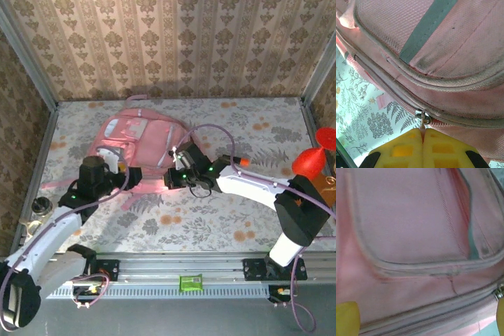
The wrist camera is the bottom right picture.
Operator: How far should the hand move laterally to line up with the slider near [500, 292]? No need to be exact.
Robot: 0.06 m right
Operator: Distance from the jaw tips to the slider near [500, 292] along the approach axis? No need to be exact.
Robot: 0.06 m
